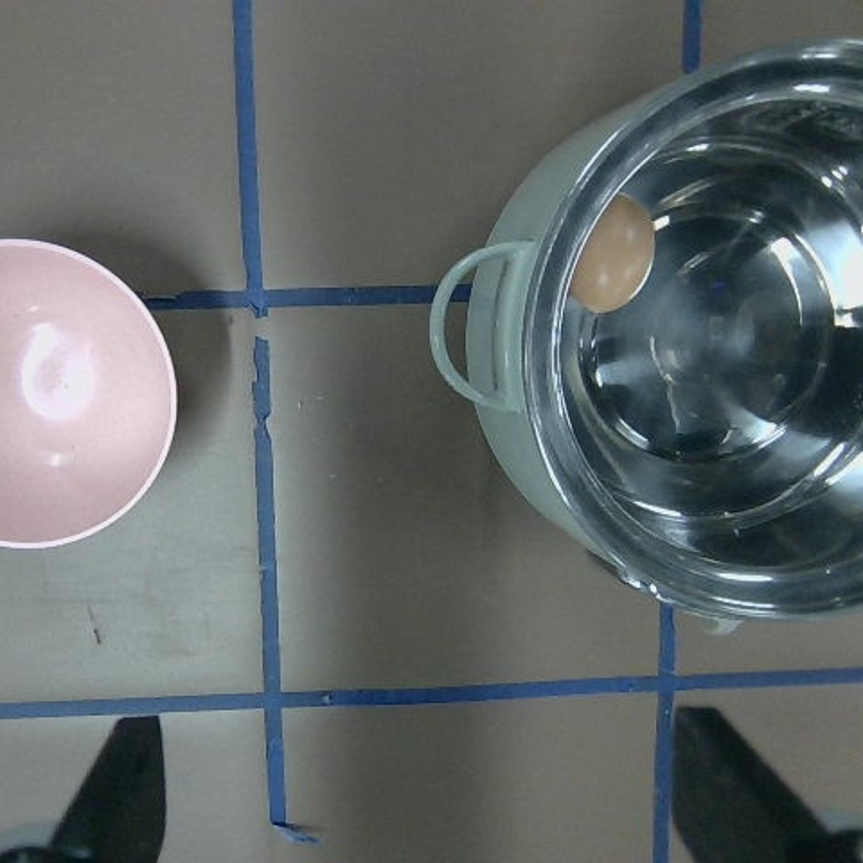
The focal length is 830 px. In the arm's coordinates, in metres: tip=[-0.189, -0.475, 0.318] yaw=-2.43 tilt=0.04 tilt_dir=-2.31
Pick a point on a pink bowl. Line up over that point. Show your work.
Pink bowl: pixel (20, 387)
Going straight down, the gripper lands at: (349, 474)
Error right in the image ~ -0.180 m
Error up in the image ~ 0.055 m
Image right, in the arm's axes = (cos(yaw), sin(yaw)) = (cos(-2.43), sin(-2.43)) = (-0.757, -0.653)
Image up, in the arm's axes = (-sin(yaw), cos(yaw)) = (0.653, -0.757)
Move = error right * image right + error up * image up = -0.180 * (-0.757, -0.653) + 0.055 * (0.653, -0.757) = (0.172, 0.076) m
New position = tip + move = (-0.189, -0.475) + (0.172, 0.076) = (-0.017, -0.399) m
Length of the move = sqrt(0.172**2 + 0.076**2) = 0.188 m
Lined up before the move (within 0.02 m)? 0.188 >= 0.02, so no
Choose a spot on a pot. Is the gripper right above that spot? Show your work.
Pot: pixel (714, 430)
Going straight down, the gripper lands at: (349, 474)
Error right in the image ~ 0.195 m
Error up in the image ~ 0.025 m
Image right, in the arm's axes = (cos(yaw), sin(yaw)) = (cos(-2.43), sin(-2.43)) = (-0.757, -0.653)
Image up, in the arm's axes = (-sin(yaw), cos(yaw)) = (0.653, -0.757)
Move = error right * image right + error up * image up = 0.195 * (-0.757, -0.653) + 0.025 * (0.653, -0.757) = (-0.131, -0.146) m
New position = tip + move = (-0.189, -0.475) + (-0.131, -0.146) = (-0.320, -0.621) m
Length of the move = sqrt((-0.131)**2 + (-0.146)**2) = 0.196 m
Lined up (within 0.02 m)? 0.196 >= 0.02, so no
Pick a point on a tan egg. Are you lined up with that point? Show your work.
Tan egg: pixel (615, 261)
Going straight down, the gripper lands at: (349, 474)
Error right in the image ~ 0.126 m
Error up in the image ~ 0.111 m
Image right, in the arm's axes = (cos(yaw), sin(yaw)) = (cos(-2.43), sin(-2.43)) = (-0.757, -0.653)
Image up, in the arm's axes = (-sin(yaw), cos(yaw)) = (0.653, -0.757)
Move = error right * image right + error up * image up = 0.126 * (-0.757, -0.653) + 0.111 * (0.653, -0.757) = (-0.023, -0.166) m
New position = tip + move = (-0.189, -0.475) + (-0.023, -0.166) = (-0.212, -0.641) m
Length of the move = sqrt((-0.023)**2 + (-0.166)**2) = 0.168 m
Lined up (within 0.02 m)? 0.168 >= 0.02, so no
